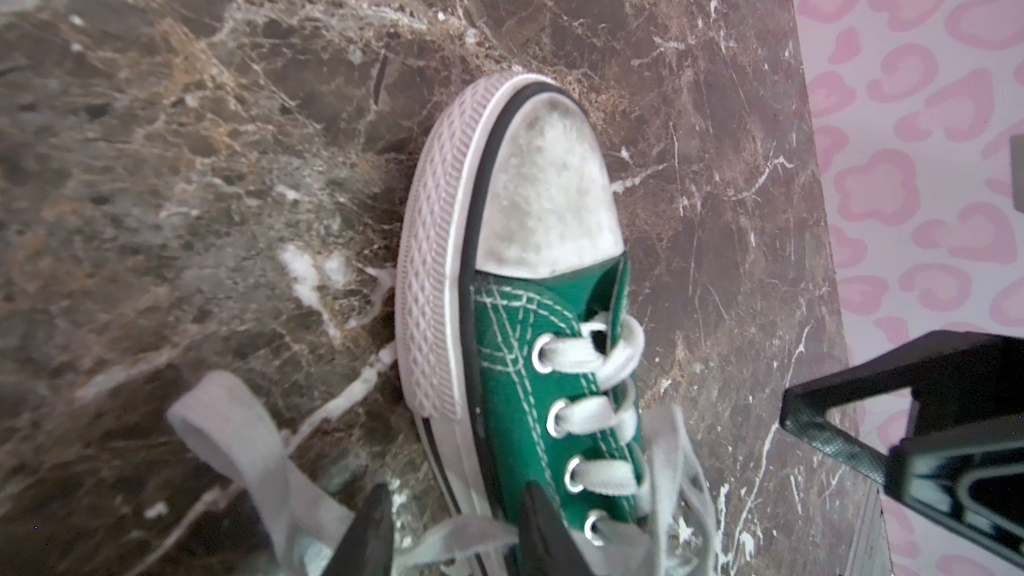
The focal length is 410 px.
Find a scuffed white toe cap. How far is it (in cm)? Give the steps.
Position in the image: (552, 230)
Endpoints: (516, 114), (554, 275)
Apparent size = √((554 - 516)² + (275 - 114)²) = 165 px
Actual size ≈ 4.0 cm
Distance from the camera = focal length · actual size / apparent size = 410 · 4.0 / 165 = 9.9 cm
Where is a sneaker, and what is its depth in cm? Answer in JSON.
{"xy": [520, 338], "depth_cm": 10.0}
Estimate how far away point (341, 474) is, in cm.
10.9
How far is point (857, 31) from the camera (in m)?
0.502
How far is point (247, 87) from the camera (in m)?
0.103
